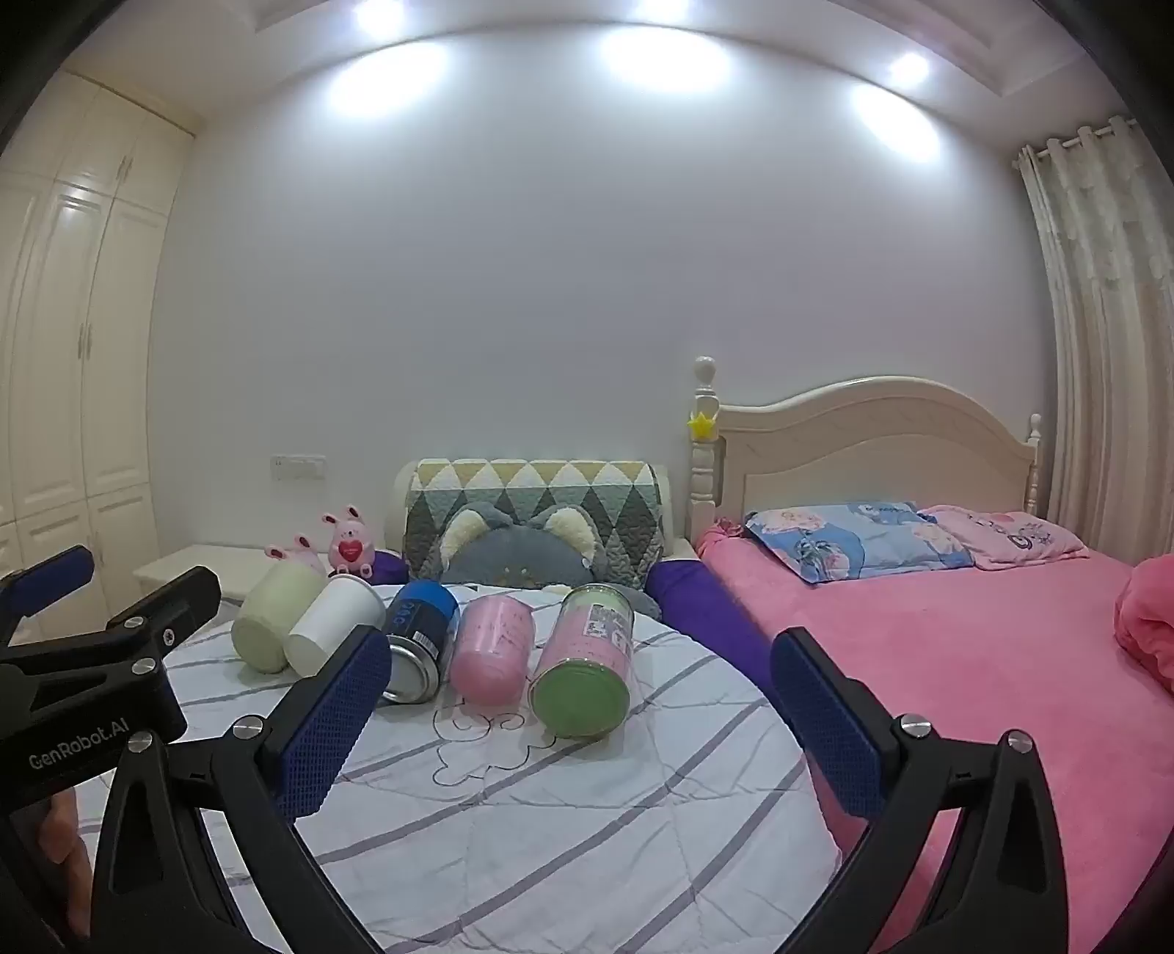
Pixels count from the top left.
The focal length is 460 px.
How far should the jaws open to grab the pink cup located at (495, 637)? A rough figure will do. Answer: Maybe 5 cm.
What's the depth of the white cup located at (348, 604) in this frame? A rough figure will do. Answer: 34 cm or so.
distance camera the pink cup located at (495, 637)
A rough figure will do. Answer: 31 cm.
